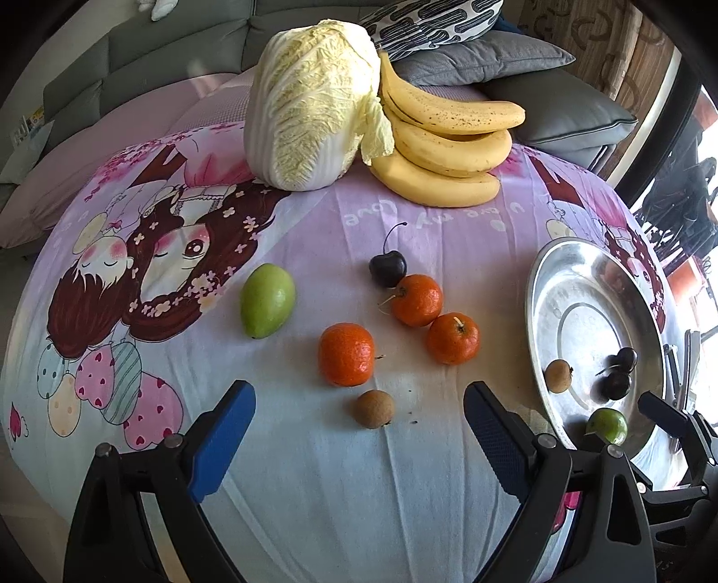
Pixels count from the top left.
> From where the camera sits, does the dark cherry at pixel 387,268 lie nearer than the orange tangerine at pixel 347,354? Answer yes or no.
No.
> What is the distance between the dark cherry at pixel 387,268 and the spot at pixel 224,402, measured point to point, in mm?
The distance is about 145 mm.
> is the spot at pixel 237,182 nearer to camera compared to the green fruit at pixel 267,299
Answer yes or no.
No.
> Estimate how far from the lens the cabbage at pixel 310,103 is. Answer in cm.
Somewhere near 15.4 cm.
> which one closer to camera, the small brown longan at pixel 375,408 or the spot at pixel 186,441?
Going with the spot at pixel 186,441.
